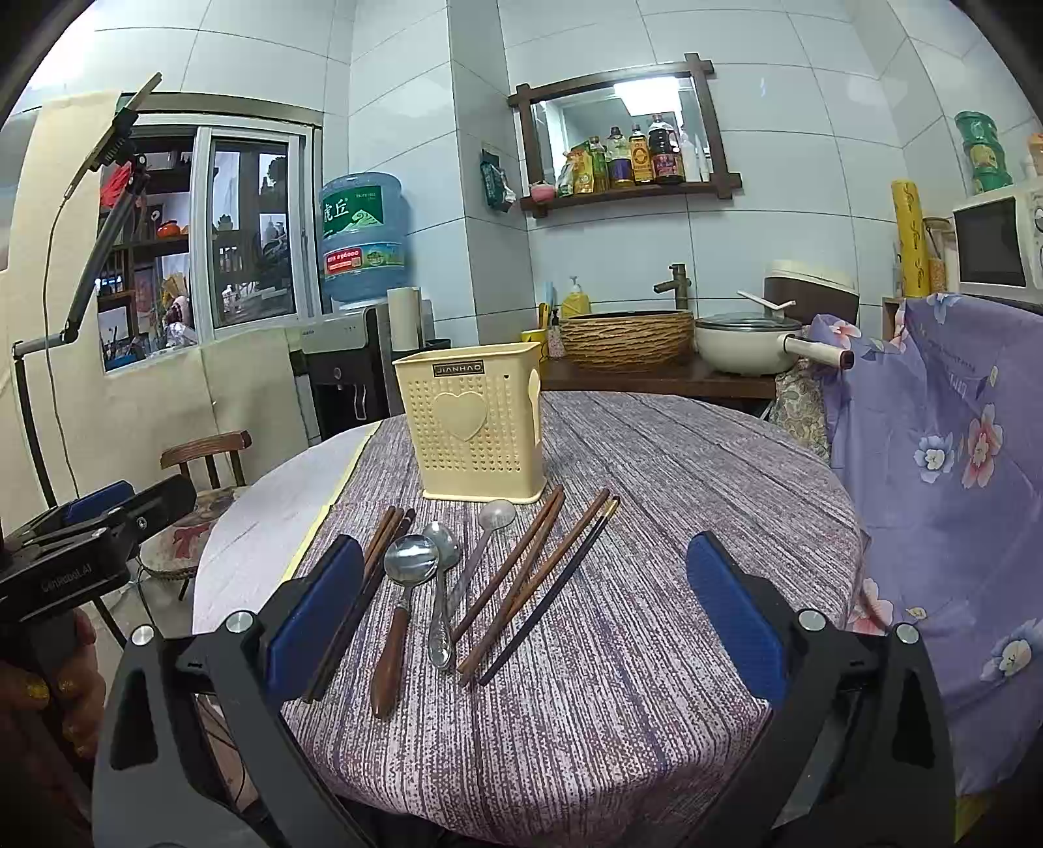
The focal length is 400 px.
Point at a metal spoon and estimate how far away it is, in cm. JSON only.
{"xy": [440, 646], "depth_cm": 21.4}
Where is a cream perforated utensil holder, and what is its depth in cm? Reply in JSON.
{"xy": [472, 402], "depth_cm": 37.9}
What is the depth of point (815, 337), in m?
0.69
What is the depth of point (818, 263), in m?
0.95
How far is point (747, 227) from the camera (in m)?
1.03
